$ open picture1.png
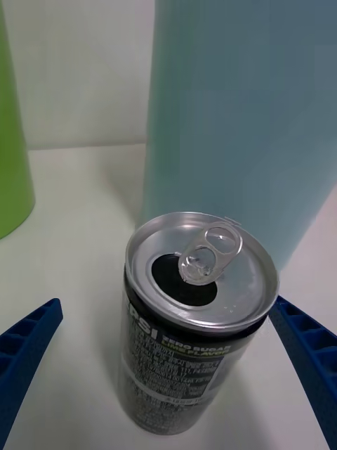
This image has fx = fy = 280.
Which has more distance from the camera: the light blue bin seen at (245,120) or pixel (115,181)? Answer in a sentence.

Pixel (115,181) sits farther back.

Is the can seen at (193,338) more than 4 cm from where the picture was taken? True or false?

True

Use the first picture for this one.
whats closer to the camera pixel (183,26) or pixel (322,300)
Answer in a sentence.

Pixel (183,26) is closer.

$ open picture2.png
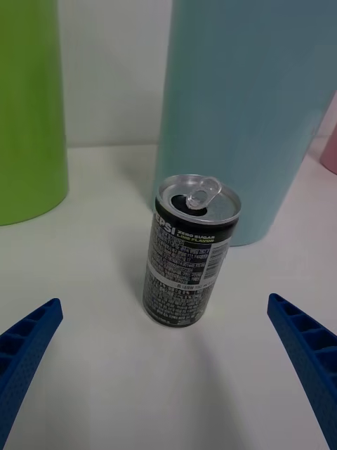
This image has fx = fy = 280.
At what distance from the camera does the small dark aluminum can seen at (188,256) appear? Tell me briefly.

Roughly 16.1 cm.

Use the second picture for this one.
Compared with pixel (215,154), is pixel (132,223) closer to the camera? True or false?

False

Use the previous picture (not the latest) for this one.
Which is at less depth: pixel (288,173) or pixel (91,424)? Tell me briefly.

Going with pixel (91,424).

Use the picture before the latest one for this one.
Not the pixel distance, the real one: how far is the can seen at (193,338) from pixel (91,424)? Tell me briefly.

Looks like 10.2 cm.

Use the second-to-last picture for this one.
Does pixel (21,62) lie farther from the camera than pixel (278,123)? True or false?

True

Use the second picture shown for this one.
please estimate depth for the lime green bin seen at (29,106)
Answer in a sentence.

It's 23.3 cm away.

